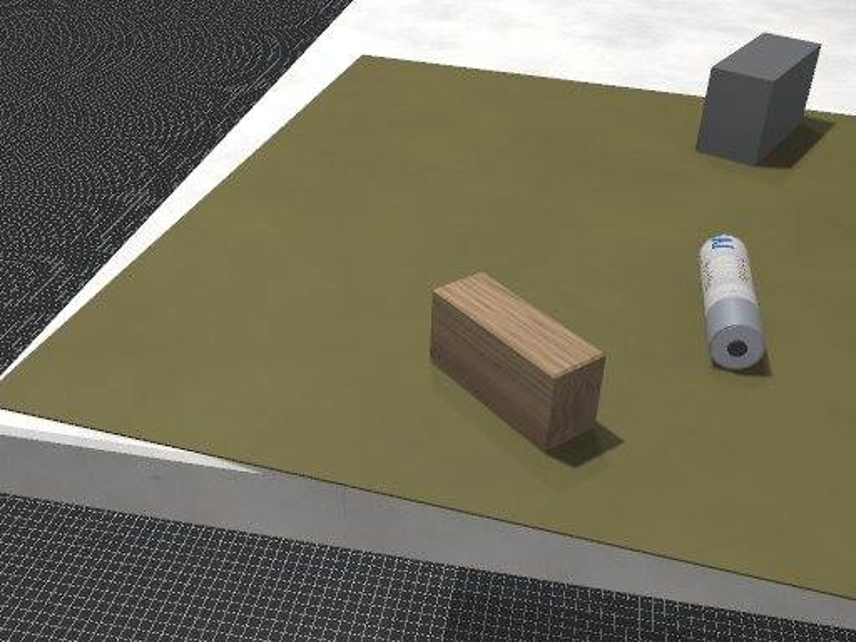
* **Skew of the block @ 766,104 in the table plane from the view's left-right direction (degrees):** 55
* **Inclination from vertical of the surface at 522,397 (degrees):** 0
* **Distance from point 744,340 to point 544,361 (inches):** 3.3
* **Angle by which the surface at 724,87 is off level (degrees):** 90
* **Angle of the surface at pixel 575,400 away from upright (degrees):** 0
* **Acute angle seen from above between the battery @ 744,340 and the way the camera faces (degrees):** 9
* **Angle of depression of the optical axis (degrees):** 33
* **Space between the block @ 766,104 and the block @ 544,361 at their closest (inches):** 8.4
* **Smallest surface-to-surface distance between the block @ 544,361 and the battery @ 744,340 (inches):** 2.2
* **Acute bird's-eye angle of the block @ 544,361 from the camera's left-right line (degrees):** 53
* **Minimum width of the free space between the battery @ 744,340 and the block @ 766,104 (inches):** 4.5
